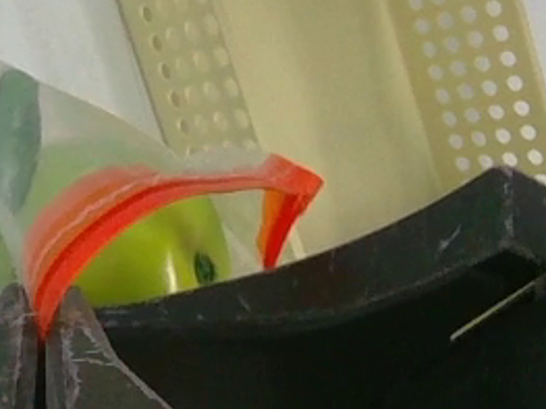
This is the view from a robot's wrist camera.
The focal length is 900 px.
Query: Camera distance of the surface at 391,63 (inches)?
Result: ~23.3 in
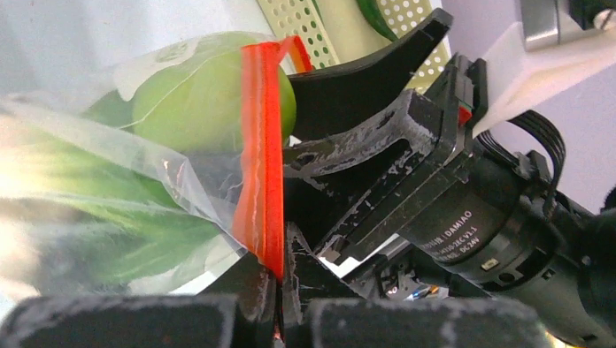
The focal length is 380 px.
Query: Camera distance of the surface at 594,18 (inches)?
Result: ~4.5 in
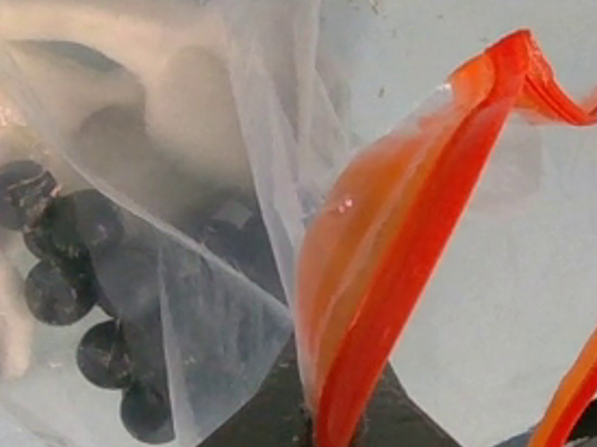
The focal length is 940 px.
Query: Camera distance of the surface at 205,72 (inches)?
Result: ~11.7 in
